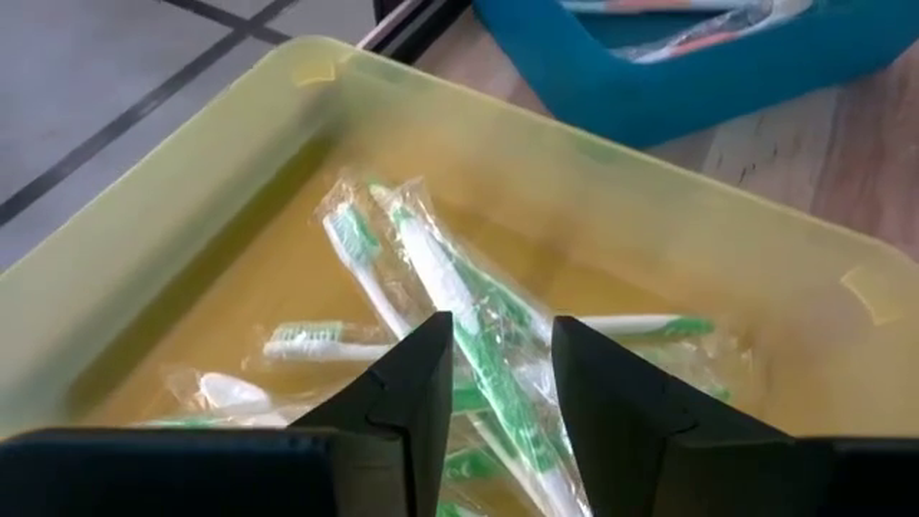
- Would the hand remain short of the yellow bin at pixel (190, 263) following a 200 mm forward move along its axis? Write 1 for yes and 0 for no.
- 0
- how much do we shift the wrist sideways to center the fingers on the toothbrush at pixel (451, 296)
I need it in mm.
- 14 mm to the left to line up with the toothbrush at pixel (451, 296).
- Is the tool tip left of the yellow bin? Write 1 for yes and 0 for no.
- 0
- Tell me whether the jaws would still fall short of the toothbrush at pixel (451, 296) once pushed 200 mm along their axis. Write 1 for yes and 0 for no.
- 0
